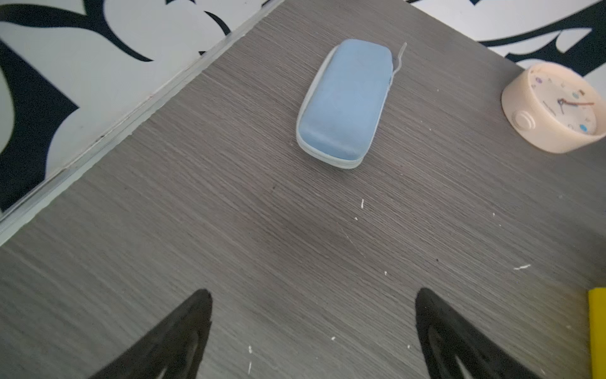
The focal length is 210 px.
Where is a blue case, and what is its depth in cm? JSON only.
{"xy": [341, 108], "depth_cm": 21.8}
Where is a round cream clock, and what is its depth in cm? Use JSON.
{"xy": [554, 108], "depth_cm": 28.2}
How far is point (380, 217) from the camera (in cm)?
22.3
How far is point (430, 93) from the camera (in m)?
0.305
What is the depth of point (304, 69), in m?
0.287
